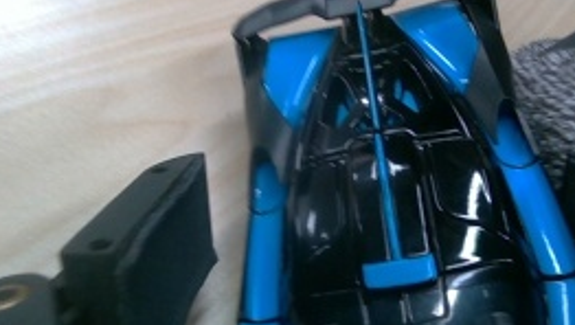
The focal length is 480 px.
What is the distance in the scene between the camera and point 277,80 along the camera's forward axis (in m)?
0.103

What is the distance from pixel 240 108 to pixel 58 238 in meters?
0.063

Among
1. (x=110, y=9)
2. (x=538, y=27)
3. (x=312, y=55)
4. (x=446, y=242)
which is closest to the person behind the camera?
(x=446, y=242)

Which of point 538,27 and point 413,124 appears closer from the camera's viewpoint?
point 413,124

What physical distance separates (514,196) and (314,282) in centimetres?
3.9

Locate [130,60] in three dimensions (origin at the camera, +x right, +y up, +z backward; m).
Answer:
(-0.048, 0.032, -0.152)

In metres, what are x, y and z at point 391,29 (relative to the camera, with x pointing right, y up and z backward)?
(0.022, 0.028, -0.099)

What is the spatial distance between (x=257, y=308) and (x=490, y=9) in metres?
0.078

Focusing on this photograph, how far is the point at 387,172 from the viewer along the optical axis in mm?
87

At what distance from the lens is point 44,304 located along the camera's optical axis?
6.3 centimetres

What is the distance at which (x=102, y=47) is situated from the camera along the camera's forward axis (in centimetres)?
15.3

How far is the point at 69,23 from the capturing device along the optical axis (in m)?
0.155

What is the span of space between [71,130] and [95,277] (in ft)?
0.253

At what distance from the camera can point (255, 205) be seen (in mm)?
95

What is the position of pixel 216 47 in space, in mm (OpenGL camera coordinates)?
(-24, 40, -167)

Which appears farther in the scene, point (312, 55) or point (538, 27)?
point (538, 27)

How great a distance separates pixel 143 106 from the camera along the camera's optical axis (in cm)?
14.3

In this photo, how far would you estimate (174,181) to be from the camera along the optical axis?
84 mm

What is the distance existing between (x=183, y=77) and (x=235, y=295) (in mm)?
73

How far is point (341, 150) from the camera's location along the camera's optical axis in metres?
0.092

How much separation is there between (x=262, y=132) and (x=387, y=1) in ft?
0.130

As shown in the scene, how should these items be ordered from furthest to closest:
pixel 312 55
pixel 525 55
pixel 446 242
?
pixel 525 55, pixel 312 55, pixel 446 242
